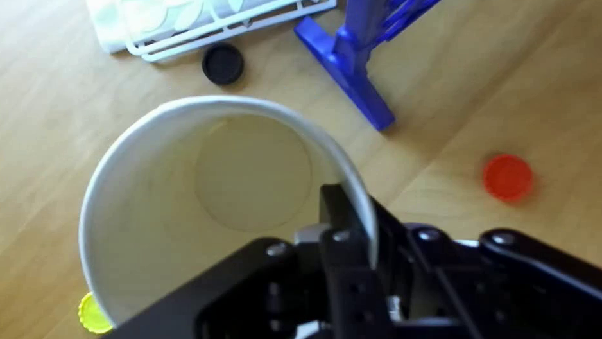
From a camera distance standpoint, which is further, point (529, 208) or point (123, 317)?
point (529, 208)

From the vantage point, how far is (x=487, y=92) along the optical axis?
0.348m

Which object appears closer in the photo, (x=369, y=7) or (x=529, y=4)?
(x=369, y=7)

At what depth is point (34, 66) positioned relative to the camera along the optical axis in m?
0.367

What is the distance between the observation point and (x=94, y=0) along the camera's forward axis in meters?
0.324

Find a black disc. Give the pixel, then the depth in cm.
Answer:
(223, 63), 35.1 cm

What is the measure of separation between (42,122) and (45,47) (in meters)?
0.062

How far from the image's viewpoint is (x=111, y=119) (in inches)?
14.23

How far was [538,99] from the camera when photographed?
346mm

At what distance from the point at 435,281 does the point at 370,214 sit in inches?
1.55

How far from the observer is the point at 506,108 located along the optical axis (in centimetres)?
34.7

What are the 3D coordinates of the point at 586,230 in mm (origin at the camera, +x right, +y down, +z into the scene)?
(196, 42, 342)

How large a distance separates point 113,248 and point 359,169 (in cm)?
21.8

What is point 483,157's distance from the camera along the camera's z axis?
1.137ft

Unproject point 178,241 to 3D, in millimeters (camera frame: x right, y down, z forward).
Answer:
(-52, 30, 197)

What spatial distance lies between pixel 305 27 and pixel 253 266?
0.858ft

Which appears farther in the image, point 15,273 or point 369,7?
point 15,273

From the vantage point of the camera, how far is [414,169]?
13.74 inches
